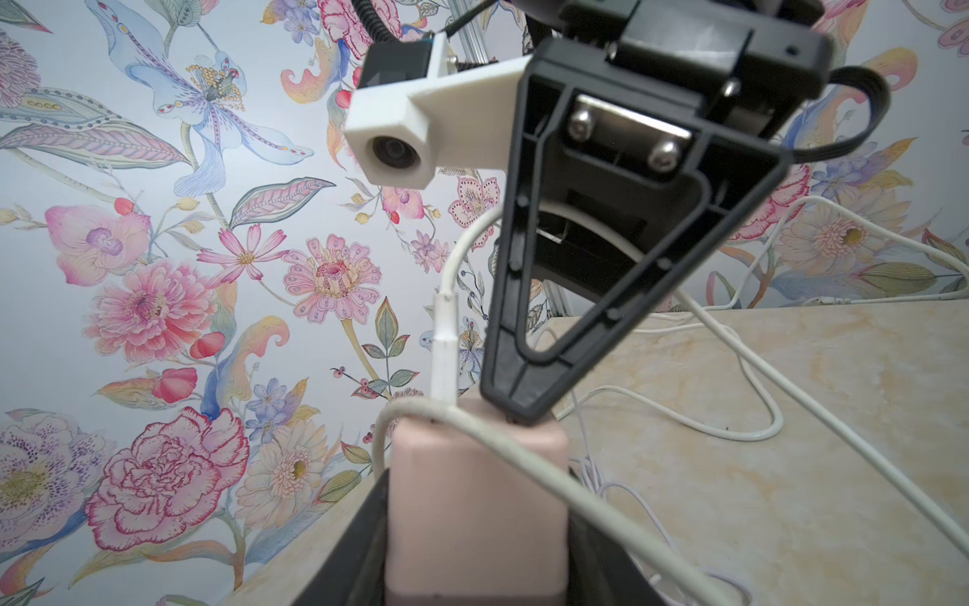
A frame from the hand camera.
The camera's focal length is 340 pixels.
Am I, at my fingertips, closer than 2 in to the pink charger adapter at [476, 524]?
A: Yes
B: No
-> A
